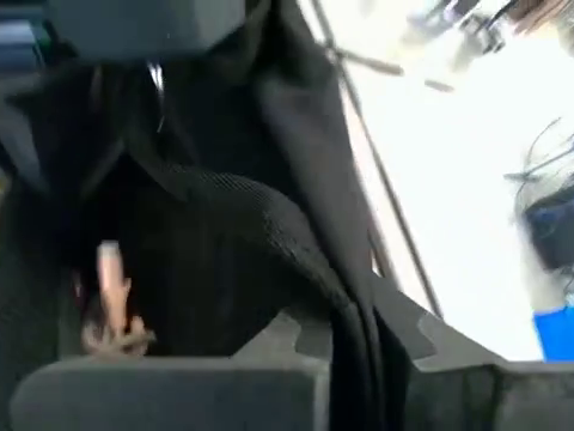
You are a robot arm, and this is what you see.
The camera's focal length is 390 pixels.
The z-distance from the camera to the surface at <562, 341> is 211 cm.
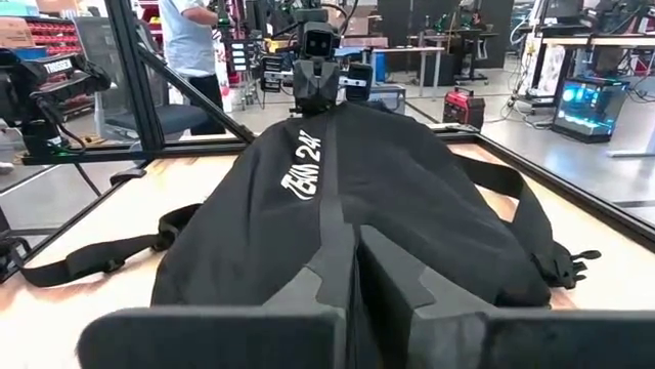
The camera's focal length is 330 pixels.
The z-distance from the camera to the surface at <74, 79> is 77 cm.
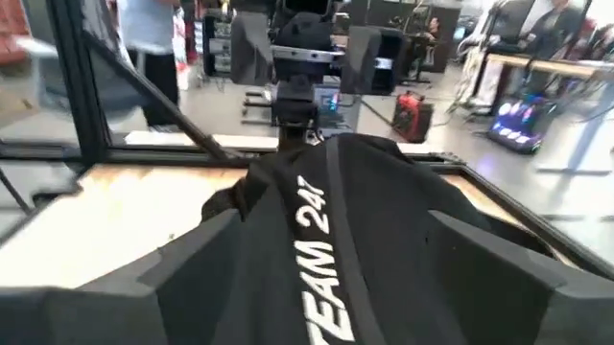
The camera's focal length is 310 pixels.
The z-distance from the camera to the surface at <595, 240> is 196 cm.
